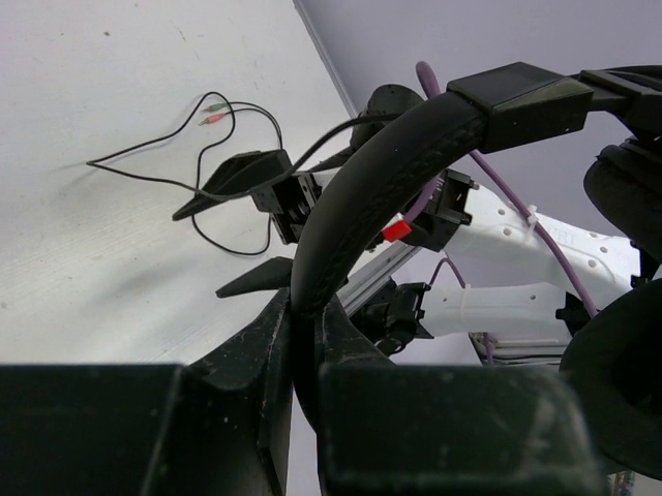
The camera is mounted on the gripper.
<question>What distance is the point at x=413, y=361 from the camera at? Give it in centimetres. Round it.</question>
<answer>78cm</answer>
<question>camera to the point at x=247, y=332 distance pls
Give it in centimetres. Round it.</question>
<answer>10cm</answer>
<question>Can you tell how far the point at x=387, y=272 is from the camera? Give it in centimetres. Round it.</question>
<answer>80cm</answer>
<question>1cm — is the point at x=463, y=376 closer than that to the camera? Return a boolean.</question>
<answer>False</answer>
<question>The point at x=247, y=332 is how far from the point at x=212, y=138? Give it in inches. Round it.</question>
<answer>23in</answer>
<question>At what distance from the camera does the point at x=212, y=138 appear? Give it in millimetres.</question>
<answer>617mm</answer>
